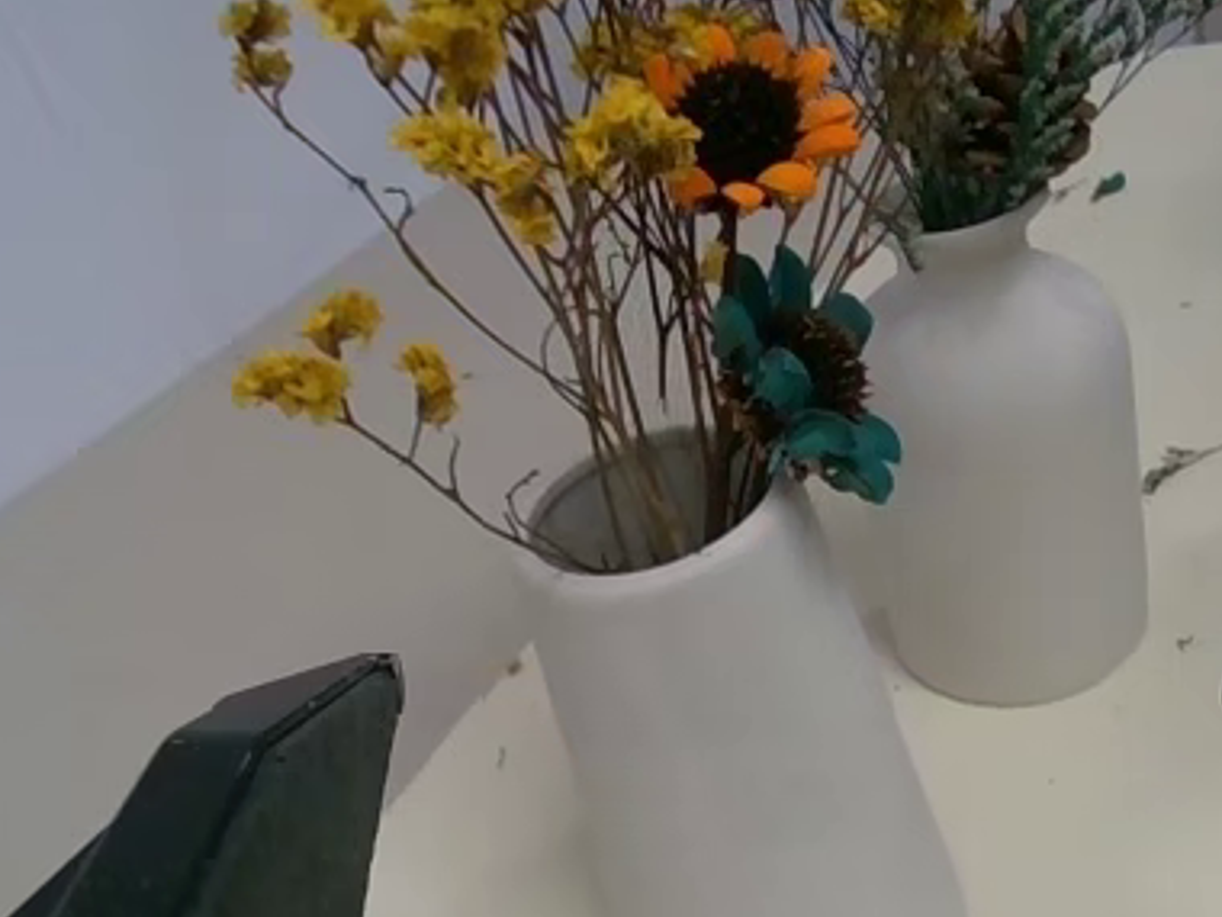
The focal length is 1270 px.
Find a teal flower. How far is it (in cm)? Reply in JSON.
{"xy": [792, 361], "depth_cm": 20.2}
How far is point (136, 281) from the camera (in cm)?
73.0
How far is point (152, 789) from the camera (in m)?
0.074
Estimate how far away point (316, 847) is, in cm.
8.2
